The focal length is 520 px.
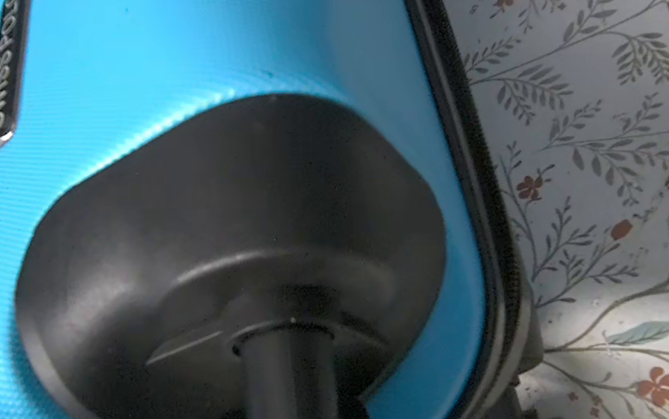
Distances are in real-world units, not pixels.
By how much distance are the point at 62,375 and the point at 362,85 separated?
0.234ft

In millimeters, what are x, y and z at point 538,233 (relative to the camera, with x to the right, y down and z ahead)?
(103, 13, 270)

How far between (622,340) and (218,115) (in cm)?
22.3

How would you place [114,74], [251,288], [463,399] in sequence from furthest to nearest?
[463,399]
[114,74]
[251,288]

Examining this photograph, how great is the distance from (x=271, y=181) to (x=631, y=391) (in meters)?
0.219

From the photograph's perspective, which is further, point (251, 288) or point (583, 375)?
point (583, 375)

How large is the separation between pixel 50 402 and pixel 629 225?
249 mm

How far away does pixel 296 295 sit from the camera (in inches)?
3.09

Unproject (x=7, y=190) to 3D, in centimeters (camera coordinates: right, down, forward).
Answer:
(-7.0, -0.3, 10.9)

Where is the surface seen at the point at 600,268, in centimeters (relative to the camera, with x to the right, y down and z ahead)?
(12.6, 2.7, 25.1)

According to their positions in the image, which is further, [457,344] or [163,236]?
[457,344]

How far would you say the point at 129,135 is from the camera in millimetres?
92

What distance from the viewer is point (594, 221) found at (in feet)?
0.850

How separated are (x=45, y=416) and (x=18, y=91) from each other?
0.229ft

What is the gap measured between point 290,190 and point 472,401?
7.3 cm

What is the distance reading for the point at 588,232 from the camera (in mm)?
259

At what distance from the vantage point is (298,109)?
85 mm

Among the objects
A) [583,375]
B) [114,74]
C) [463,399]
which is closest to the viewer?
[114,74]

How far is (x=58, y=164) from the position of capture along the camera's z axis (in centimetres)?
10.1

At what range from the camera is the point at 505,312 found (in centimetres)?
12.3

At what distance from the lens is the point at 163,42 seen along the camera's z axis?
0.096 metres

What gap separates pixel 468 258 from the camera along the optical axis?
0.115 m

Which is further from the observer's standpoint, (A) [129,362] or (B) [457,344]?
(B) [457,344]
